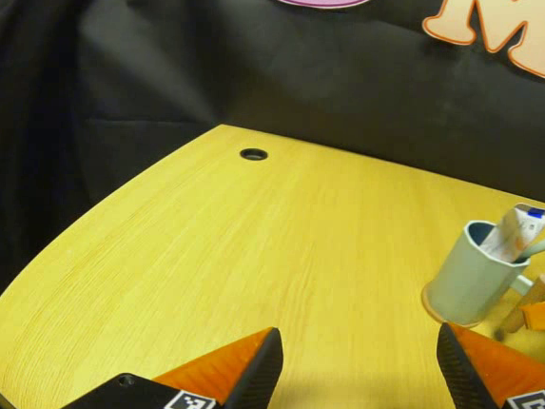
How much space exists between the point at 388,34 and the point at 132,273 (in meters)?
0.591

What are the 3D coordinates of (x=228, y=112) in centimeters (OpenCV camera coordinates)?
(-10.6, -22.4, 64.3)

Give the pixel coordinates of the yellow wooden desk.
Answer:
(286,255)

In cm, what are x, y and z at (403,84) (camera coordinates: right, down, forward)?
(24.2, -27.4, 51.5)

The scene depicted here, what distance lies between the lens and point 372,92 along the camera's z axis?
1.779 feet

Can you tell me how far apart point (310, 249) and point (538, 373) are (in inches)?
11.53

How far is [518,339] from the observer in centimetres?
21.9

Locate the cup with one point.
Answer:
(462, 287)

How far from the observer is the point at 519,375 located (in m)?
0.067

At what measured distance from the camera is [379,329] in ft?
0.817

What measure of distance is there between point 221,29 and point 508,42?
58.7 cm

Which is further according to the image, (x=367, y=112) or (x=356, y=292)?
(x=367, y=112)

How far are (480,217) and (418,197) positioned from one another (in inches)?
5.07

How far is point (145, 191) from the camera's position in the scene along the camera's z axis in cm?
41.9

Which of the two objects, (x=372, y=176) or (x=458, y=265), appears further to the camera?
(x=372, y=176)

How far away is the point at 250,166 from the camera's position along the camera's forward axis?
0.524m

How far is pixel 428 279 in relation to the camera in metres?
0.315

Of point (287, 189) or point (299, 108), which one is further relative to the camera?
point (299, 108)

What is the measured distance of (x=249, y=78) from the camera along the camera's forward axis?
0.578 meters
